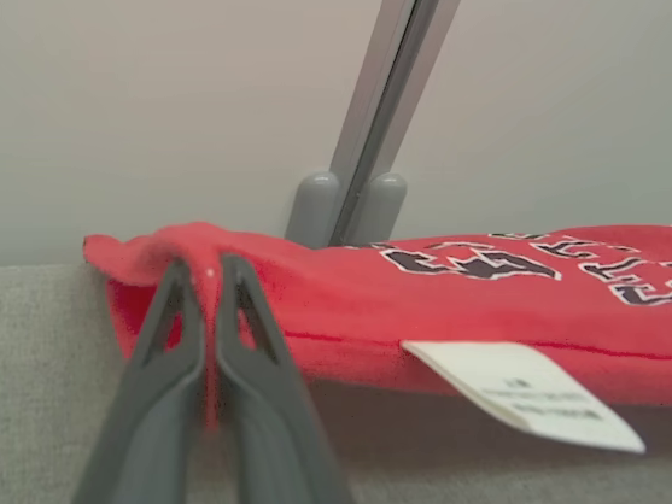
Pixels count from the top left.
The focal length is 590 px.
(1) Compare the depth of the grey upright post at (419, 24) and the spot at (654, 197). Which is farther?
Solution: The spot at (654, 197).
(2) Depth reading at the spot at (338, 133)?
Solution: 20.7 inches.
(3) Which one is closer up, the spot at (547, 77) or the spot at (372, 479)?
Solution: The spot at (372, 479).
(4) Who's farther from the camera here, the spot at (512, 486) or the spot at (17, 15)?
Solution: The spot at (17, 15).
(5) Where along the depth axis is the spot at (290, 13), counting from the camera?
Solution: 17.5 inches.
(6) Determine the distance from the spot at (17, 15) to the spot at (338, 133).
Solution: 10.8 inches.
